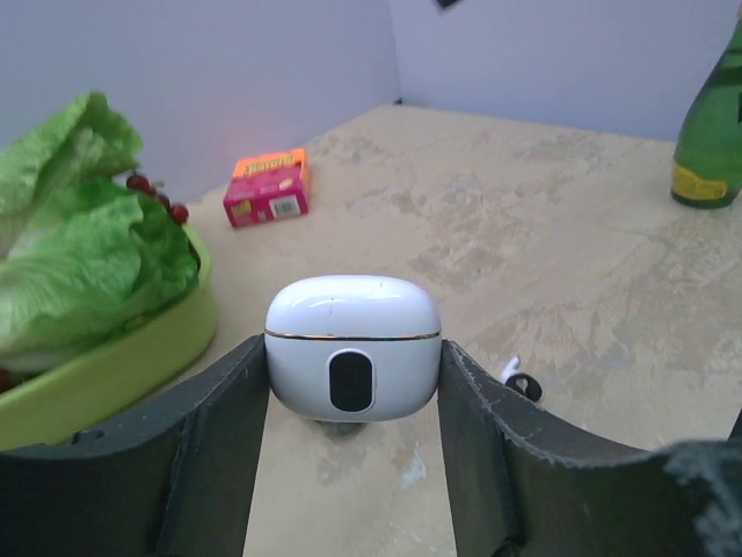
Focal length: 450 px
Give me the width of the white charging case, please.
0.051 m.
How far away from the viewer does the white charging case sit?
0.126 m.
